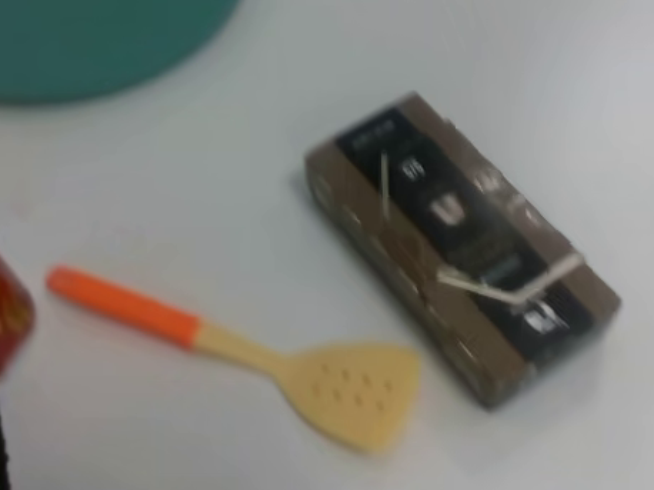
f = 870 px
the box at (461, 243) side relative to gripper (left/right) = right
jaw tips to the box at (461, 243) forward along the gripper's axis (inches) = 9.7
